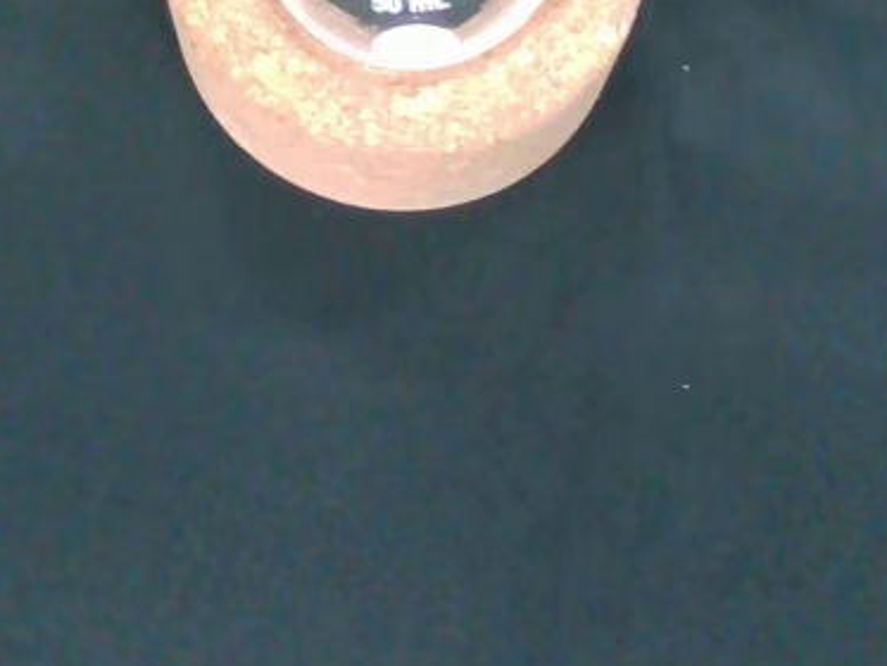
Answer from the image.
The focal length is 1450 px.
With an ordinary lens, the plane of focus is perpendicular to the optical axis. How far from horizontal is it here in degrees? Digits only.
13

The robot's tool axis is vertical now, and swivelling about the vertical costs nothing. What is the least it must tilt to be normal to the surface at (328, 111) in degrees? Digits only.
8

